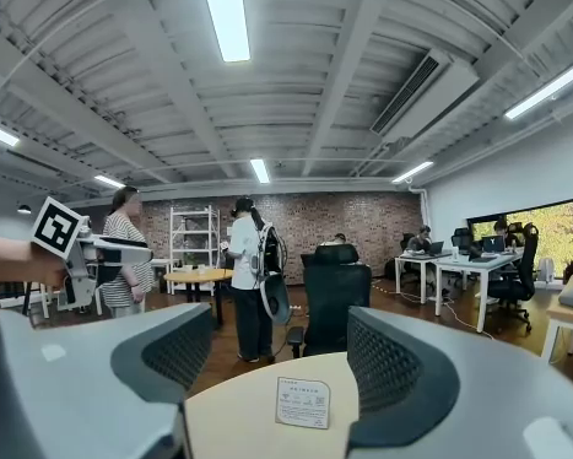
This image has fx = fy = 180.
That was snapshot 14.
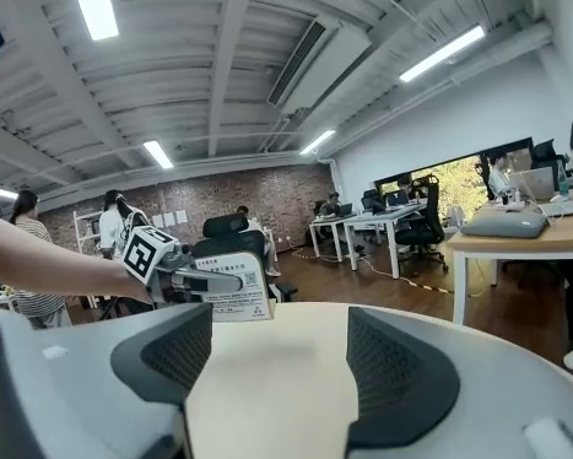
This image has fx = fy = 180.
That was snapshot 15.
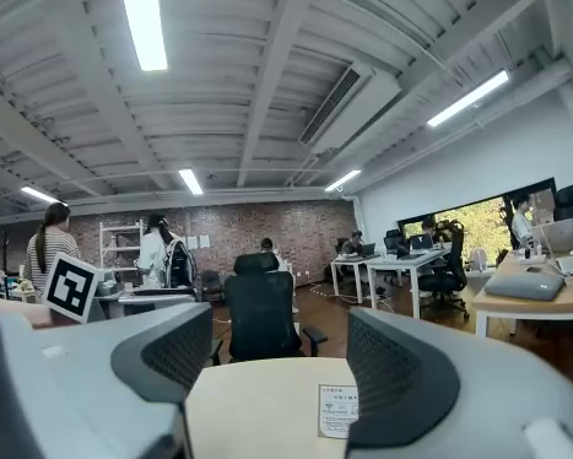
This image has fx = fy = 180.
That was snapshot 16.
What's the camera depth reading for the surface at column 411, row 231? Around 3.92 m
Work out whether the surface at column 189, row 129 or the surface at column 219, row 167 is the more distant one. The surface at column 219, row 167
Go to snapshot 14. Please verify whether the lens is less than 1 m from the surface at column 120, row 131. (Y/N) N
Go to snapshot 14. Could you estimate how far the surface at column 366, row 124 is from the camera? Around 2.57 m
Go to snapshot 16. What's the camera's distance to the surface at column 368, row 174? Around 3.98 m
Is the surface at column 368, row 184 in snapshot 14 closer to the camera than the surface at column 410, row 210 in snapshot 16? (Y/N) N
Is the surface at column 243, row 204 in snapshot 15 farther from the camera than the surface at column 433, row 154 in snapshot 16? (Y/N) Y
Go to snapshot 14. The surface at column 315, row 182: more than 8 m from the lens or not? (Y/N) N
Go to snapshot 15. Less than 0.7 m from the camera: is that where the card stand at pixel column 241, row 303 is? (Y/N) Y
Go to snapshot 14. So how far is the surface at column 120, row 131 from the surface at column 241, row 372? Around 3.63 m
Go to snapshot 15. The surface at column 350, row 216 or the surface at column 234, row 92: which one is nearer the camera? The surface at column 234, row 92
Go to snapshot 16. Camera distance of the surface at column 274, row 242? Around 4.57 m
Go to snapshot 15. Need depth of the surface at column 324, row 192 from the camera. Around 5.21 m
